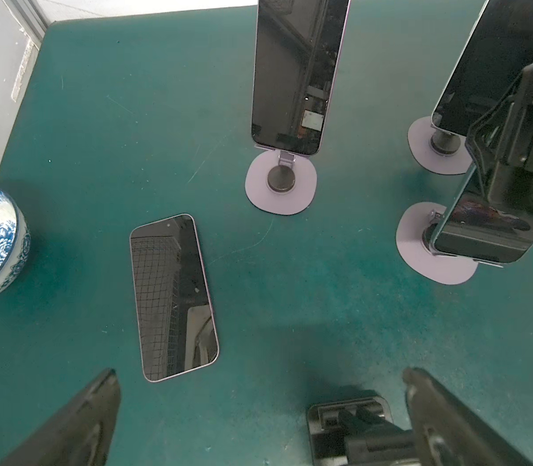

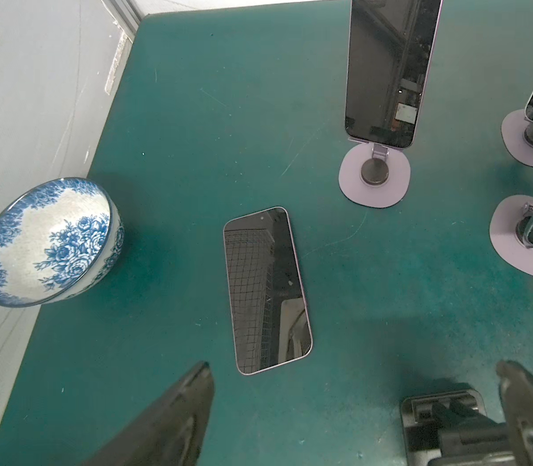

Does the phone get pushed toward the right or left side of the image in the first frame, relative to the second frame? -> Left
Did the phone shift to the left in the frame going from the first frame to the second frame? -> No
